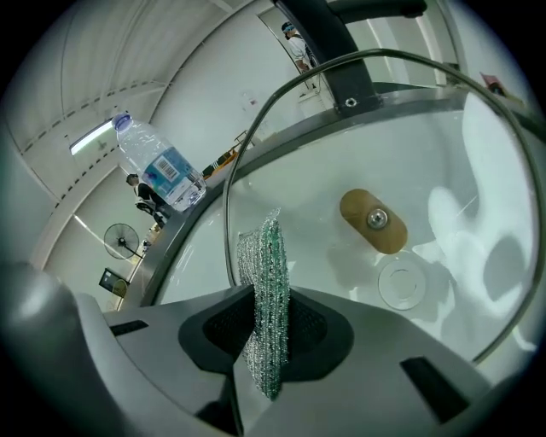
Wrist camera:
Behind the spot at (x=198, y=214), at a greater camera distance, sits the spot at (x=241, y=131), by 6.8 ft.
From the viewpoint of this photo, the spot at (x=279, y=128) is 6.9 ft away.
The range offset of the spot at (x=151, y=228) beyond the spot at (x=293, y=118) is 2.5 ft.
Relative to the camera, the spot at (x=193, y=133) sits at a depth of 7.6 ft.
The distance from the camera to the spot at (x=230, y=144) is 8.1 ft.
